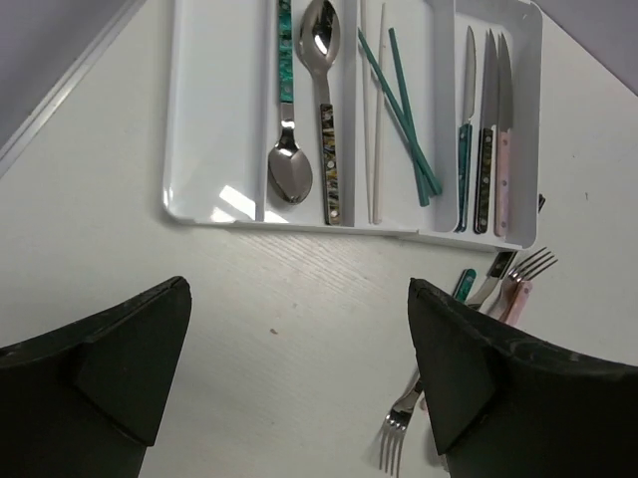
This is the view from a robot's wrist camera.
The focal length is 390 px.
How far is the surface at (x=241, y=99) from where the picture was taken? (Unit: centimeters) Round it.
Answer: 36 centimeters
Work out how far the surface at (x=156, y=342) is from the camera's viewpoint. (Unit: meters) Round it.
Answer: 0.12 meters
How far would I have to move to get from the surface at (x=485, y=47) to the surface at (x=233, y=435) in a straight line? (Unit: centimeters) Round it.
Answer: 48 centimeters
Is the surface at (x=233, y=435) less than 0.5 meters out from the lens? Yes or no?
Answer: yes
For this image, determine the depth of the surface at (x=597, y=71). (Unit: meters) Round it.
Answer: 0.49 meters
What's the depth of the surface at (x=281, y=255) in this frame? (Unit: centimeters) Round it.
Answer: 36 centimeters
